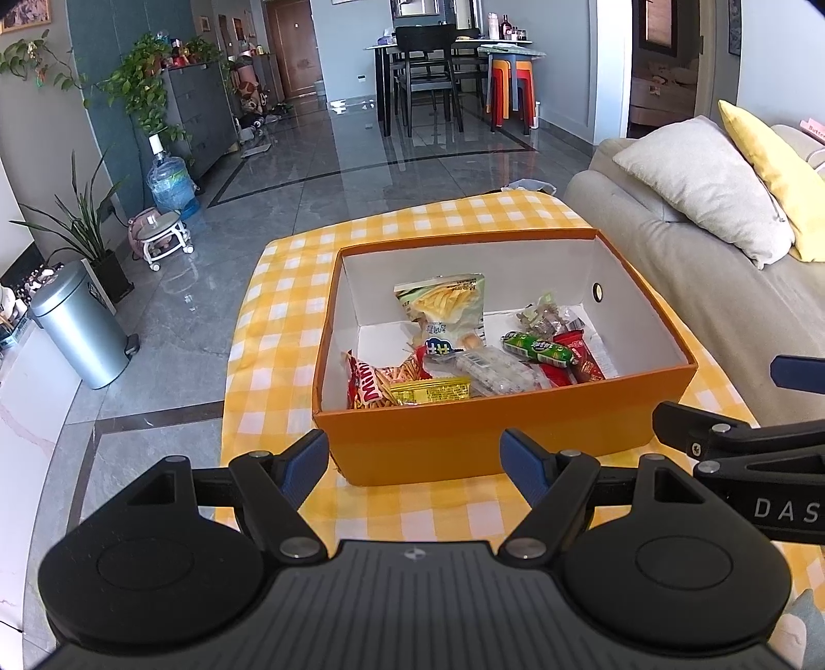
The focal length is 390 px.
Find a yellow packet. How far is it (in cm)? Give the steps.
Location: (445, 389)
Opposite edges: (392, 395), (470, 386)
Apparent size = sqrt((470 - 392)**2 + (395 - 386)**2) = 79 px
True size ~ 6.7 cm
Depth = focal length * true size / apparent size = 390 * 6.7 / 79 = 33.1 cm
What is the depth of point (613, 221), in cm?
74.2
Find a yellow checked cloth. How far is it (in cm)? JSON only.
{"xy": [267, 413], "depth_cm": 39.0}
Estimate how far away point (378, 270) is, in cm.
41.3
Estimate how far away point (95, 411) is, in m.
0.936
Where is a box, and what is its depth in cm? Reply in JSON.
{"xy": [451, 440], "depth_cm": 27.1}
